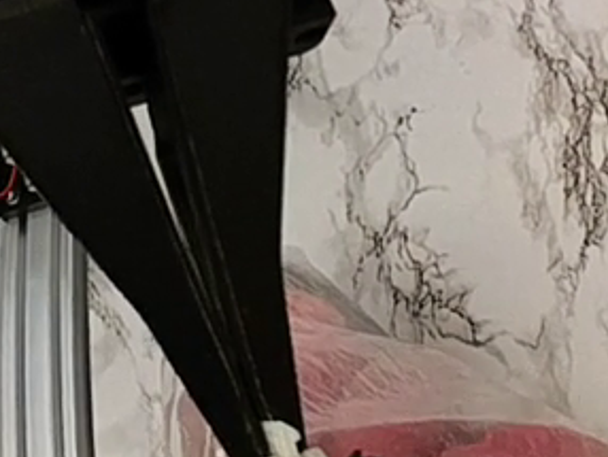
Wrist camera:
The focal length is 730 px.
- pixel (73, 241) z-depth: 47.4 cm.
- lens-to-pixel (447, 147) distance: 41.3 cm.
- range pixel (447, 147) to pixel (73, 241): 24.9 cm.
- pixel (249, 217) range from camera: 9.9 cm.
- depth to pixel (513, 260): 37.6 cm.
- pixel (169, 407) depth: 40.7 cm.
